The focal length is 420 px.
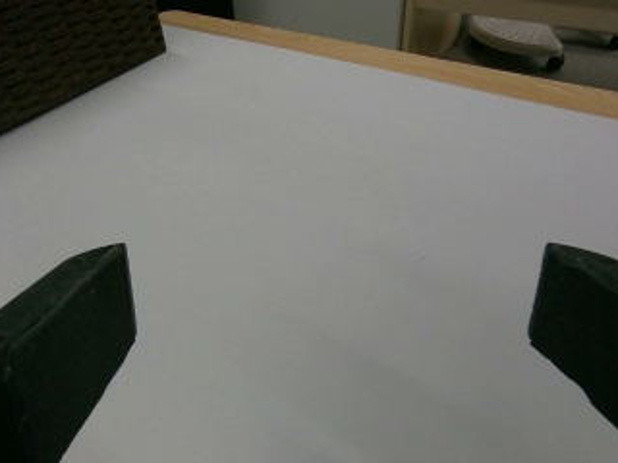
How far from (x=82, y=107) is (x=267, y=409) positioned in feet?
1.247

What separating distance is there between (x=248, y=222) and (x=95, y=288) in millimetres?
214

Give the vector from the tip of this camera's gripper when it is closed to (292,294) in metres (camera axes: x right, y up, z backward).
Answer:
(-0.014, -0.030, -0.133)

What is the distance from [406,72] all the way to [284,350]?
37.3 centimetres

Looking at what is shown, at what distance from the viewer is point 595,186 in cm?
29.7

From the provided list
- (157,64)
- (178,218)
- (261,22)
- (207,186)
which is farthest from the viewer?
(261,22)

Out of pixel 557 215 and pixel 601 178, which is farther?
pixel 601 178

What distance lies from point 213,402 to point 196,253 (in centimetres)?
10.2

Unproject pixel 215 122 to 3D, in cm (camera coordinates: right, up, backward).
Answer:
(-8.7, 10.1, -38.7)

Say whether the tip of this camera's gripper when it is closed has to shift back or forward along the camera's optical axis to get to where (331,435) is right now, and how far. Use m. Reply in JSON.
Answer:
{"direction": "forward", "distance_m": 0.076}

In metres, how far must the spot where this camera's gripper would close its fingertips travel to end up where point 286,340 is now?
0.124

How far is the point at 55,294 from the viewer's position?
0.226 ft

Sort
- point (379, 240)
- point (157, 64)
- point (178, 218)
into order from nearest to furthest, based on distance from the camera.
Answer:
1. point (379, 240)
2. point (178, 218)
3. point (157, 64)

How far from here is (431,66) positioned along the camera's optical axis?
485 millimetres

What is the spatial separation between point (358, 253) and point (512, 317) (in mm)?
92

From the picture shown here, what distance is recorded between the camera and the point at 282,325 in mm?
231

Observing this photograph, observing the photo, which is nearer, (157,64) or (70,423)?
(70,423)

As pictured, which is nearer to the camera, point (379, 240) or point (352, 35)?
point (379, 240)

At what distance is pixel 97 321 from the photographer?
7.7cm

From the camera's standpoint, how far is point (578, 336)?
85mm

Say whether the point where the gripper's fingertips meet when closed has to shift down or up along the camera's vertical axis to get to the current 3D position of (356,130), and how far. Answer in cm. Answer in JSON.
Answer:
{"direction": "up", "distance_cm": 9.4}

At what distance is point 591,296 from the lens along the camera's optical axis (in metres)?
0.080

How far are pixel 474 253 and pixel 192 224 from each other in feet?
0.612

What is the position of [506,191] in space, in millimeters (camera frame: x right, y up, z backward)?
(138, 28, -298)

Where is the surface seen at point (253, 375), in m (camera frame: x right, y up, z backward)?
(-0.028, -0.073, -0.211)

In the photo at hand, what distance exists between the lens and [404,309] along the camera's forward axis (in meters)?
0.234

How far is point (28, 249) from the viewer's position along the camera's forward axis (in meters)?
0.283
